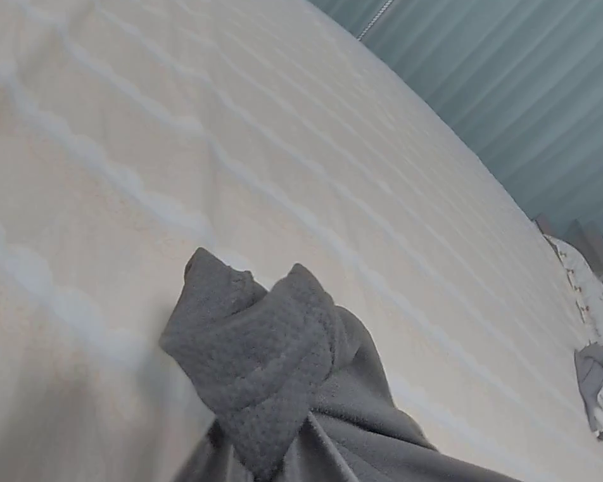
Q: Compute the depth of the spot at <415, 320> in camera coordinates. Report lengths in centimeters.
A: 27.6 centimeters.
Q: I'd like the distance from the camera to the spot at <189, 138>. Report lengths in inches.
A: 8.5 inches.
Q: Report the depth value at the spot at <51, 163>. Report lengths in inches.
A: 5.5 inches.
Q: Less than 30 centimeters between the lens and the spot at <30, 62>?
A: Yes.
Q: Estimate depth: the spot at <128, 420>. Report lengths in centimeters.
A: 10.8 centimeters.
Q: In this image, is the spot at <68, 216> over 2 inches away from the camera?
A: Yes.
